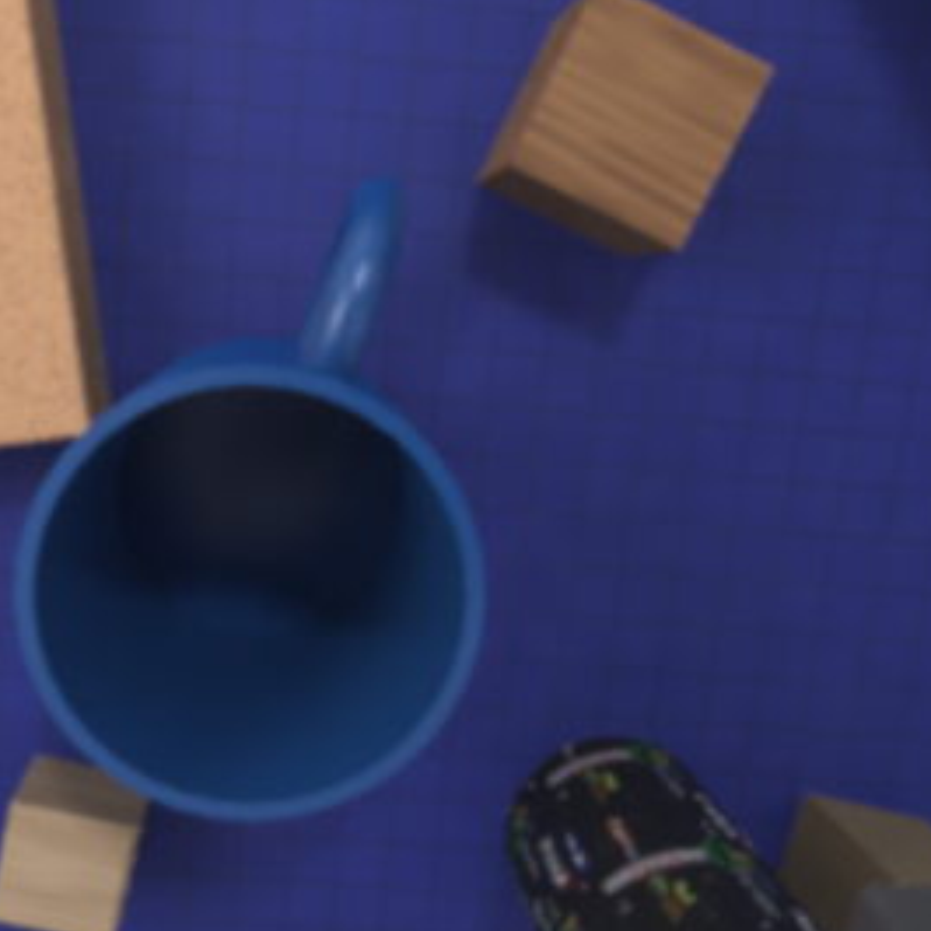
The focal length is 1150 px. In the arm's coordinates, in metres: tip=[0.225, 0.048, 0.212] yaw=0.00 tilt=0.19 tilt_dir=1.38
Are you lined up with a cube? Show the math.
Cube: at (68, 852)
Going straight down, the gripper lands at: (326, 521)
Gap right in the picture: about -0.057 m
Gap up in the picture: about -0.076 m
Picture right, in the arm's axes = (cos(yaw), sin(yaw)) = (cos(0.00), sin(0.00)) = (1.000, 0.000)
Picture up, in the arm's axes = (-sin(yaw), cos(yaw)) = (0.000, 1.000)
Move = gap right * picture right + gap up * picture up = -0.057 * (1.000, 0.000) + (-0.076) * (0.000, 1.000) = (-0.057, -0.076) m
Target = tip + move = (0.225, 0.048) + (-0.057, -0.076) = (0.168, -0.028) m
Length of the move = sqrt((-0.057)^2 + (-0.076)^2) = 0.095 m
Lined up (within 0.02 m)? 0.095 >= 0.02, so no
